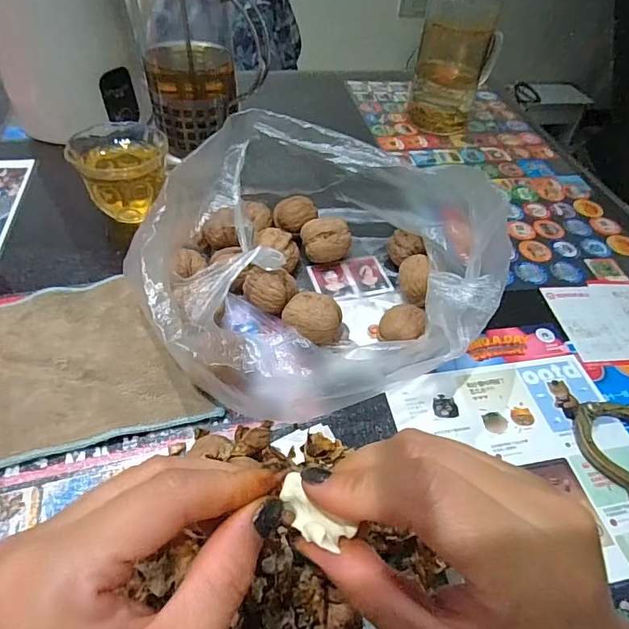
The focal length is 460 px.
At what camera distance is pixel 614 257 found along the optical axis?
1.421ft

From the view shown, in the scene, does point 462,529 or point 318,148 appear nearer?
point 462,529

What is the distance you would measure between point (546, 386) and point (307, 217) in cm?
22.9

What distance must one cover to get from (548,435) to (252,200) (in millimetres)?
291

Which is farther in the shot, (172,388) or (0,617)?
(172,388)

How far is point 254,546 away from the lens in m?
0.14

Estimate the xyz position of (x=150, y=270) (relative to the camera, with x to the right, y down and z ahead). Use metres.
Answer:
(-0.093, -0.025, 0.267)

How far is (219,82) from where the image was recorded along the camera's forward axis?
1.440 ft

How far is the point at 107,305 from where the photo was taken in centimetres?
34.8

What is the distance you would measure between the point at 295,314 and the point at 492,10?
1.448ft

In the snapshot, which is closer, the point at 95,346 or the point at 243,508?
the point at 243,508

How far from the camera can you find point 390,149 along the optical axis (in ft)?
1.81

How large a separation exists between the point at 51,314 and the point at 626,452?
0.41 meters

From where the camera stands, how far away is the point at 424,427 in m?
0.30

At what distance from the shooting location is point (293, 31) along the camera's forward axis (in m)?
1.25

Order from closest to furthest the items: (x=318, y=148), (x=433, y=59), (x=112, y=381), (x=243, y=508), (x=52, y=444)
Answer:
(x=243, y=508) → (x=52, y=444) → (x=112, y=381) → (x=318, y=148) → (x=433, y=59)

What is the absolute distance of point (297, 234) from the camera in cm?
39.6

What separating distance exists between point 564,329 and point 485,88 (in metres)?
0.48

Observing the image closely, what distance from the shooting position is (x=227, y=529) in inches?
5.26

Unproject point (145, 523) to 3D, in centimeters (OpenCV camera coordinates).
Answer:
(-4.3, 5.4, 12.0)

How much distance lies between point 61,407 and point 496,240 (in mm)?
296

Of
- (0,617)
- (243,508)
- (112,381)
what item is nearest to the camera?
(0,617)

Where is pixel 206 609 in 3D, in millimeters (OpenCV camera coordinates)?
(-28, 77, 122)
